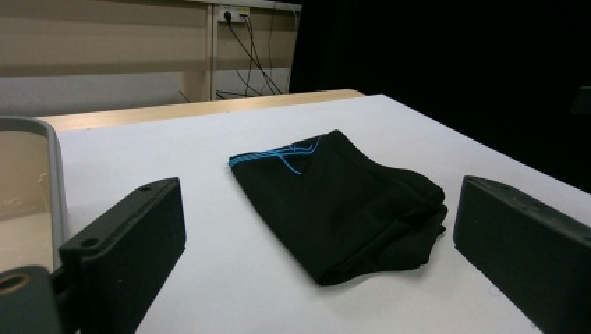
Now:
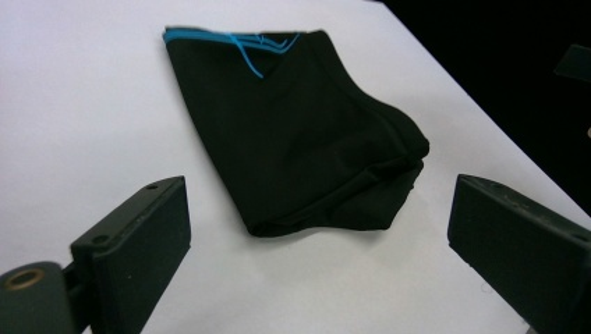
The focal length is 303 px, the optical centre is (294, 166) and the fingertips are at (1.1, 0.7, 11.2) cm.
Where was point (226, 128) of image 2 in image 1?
[284, 214]
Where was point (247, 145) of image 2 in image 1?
[301, 222]
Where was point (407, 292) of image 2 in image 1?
[464, 316]
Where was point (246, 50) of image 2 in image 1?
[285, 158]
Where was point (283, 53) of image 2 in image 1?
[312, 153]
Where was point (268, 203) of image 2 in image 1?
[326, 257]
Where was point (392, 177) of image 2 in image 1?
[420, 223]
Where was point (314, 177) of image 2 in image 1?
[355, 232]
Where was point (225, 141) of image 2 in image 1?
[285, 222]
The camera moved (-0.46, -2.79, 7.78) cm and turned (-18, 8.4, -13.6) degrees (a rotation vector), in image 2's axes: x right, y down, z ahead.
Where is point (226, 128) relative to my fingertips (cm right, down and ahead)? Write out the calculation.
In image 1: (284, 214)
Lens distortion: small
Corrected for the turn = (284, 214) rotated by (18, -8.4, 13.6) degrees = (239, 110)
Shift in y = 110 − 128 = -18 px
Pixels from centre = 110 − 166 = -56 px
Depth = (focal length × move down − pixels from centre × move ahead) ÷ shift = (303 × (-2.79) − (-56) × 7.78) ÷ (-18) = (-845.37 − (-435.68)) ÷ (-18) = -409.69 ÷ (-18) = 22.8 cm
Right of the camera = (x − centre x) × depth ÷ focal length = (226 − 294) × 22.8 ÷ 303 = -5.1 cm
Down from the camera = (y − centre y) × depth ÷ focal length = (128 − 166) × 22.8 ÷ 303 = -2.9 cm
Offset = (right, down, depth) − fingertips = (-5.1, -2.9, 22.8) − (1.1, 0.7, 11.2) = (-6.2, -3.6, 11.6) cm
Would closing now pinch that exact spot? no
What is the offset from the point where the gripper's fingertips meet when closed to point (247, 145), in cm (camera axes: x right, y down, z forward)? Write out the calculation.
In image 1: (301, 222)
Lens distortion: small
Corrected for the turn = (301, 222) rotated by (18, -8.4, 13.6) degrees = (254, 121)
Shift in y = 121 − 145 = -24 px
Pixels from centre = 121 − 166 = -45 px
Depth = (focal length × move down − pixels from centre × move ahead) ÷ shift = (303 × (-2.79) − (-45) × 7.78) ÷ (-24) = (-845.37 − (-350.1)) ÷ (-24) = -495.27 ÷ (-24) = 20.6 cm
Right of the camera = (x − centre x) × depth ÷ focal length = (247 − 294) × 20.6 ÷ 303 = -3.2 cm
Down from the camera = (y − centre y) × depth ÷ focal length = (145 − 166) × 20.6 ÷ 303 = -1.4 cm
Offset = (right, down, depth) − fingertips = (-3.2, -1.4, 20.6) − (1.1, 0.7, 11.2) = (-4.3, -2.1, 9.4) cm
Would closing now pinch that exact spot? no
